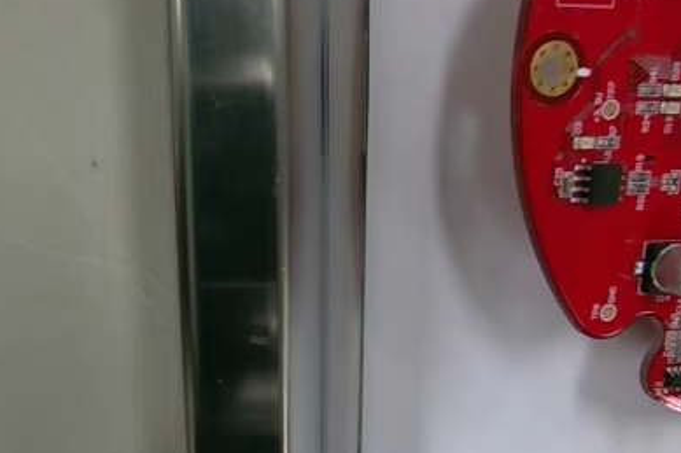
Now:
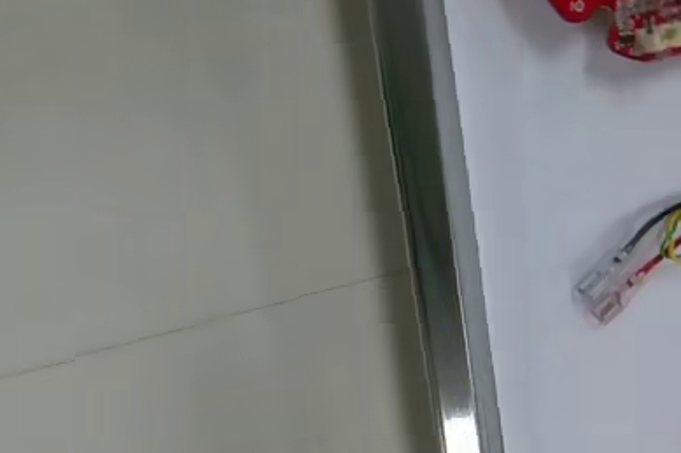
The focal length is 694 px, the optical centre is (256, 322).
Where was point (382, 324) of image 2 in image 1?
out of view
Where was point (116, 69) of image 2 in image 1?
out of view
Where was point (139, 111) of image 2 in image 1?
out of view
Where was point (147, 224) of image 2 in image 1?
out of view
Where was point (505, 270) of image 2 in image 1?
out of view
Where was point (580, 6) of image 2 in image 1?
moved
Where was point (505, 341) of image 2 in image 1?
out of view
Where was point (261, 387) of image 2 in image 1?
out of view
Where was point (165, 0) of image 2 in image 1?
out of view
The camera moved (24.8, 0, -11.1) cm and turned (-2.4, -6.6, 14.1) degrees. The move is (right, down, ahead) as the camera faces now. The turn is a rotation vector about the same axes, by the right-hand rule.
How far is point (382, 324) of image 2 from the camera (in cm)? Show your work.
Same point in image 1: out of view, so can't triangulate
Depth ~ 21.0 cm
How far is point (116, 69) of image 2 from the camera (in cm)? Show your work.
Same point in image 1: out of view, so can't triangulate
Depth ~ 18.8 cm
